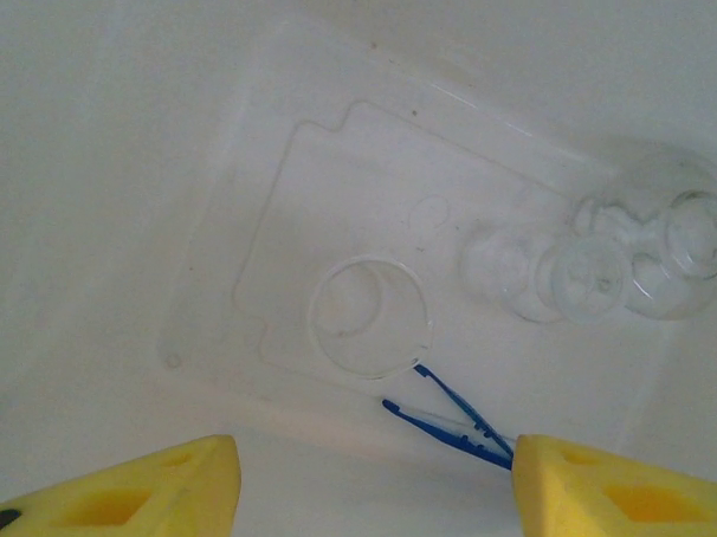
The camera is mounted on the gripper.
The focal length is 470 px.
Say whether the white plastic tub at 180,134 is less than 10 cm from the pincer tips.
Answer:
nope
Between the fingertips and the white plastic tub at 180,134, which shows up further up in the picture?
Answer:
the white plastic tub at 180,134
